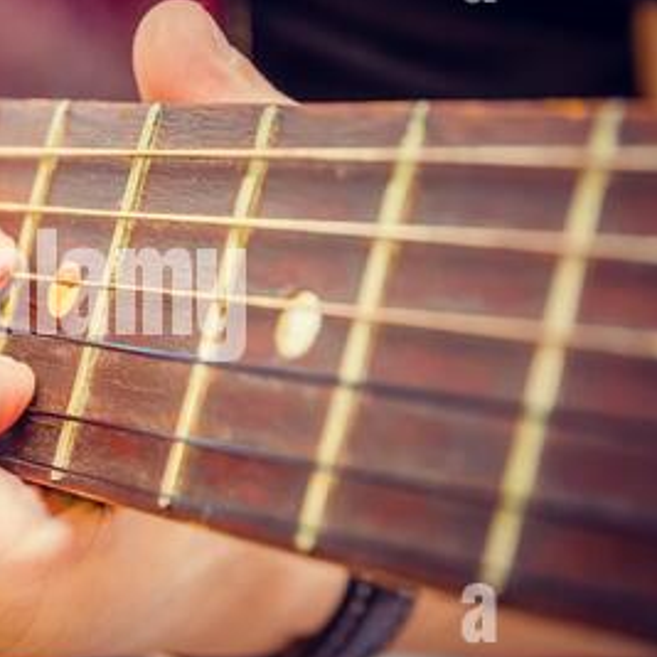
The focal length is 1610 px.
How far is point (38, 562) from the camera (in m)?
0.205
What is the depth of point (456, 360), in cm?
16.5
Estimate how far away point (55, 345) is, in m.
0.199
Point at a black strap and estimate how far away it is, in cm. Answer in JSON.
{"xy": [353, 628], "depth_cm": 24.4}
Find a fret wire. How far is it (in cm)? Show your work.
Position in the image: (549, 355)
Edges: (495, 586), (613, 104)
Size in pixels = √((613 - 495)² + (586 - 104)²) = 496 px
True size ≈ 4.9 cm
Distance from the camera = focal length × true size / size in pixels = 1610 × 4.9 / 496 = 15.9 cm
